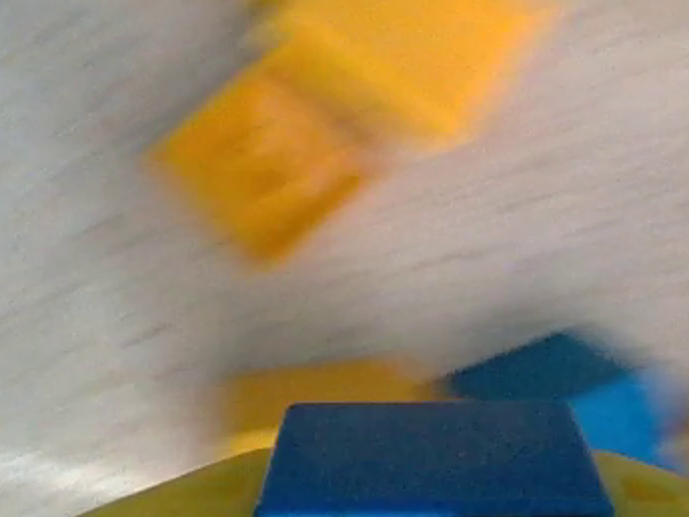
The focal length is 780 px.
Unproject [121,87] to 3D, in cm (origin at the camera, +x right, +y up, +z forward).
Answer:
(-4.2, 3.3, 15.2)

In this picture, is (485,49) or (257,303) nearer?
(485,49)

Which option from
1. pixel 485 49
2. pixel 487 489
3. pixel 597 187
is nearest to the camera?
pixel 487 489

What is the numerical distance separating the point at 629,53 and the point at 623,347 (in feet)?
0.231

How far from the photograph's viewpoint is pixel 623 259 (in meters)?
0.181

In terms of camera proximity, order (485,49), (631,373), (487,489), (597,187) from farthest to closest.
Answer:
(597,187) > (631,373) > (485,49) > (487,489)

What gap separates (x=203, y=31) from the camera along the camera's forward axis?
153 millimetres

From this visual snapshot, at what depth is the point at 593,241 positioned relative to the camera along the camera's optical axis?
17.8 cm

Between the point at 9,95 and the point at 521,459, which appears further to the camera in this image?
the point at 9,95

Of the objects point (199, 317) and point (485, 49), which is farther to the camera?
point (199, 317)

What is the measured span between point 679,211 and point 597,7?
5.3cm

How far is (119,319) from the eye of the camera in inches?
6.31

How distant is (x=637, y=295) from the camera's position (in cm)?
18.4

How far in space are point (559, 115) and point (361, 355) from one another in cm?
6.9

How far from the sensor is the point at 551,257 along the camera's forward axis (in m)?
0.177

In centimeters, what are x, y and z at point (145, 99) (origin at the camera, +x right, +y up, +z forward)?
(-3.8, 3.1, 15.3)

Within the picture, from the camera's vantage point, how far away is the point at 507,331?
17.8 centimetres

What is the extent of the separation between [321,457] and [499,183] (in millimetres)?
105

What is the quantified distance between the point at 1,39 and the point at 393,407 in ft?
0.347

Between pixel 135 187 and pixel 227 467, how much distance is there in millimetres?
82

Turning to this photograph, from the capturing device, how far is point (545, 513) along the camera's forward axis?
0.071 m

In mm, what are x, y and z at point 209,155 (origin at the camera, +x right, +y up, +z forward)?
(-25, 19, 146)

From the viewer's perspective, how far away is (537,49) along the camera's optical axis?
0.167 metres
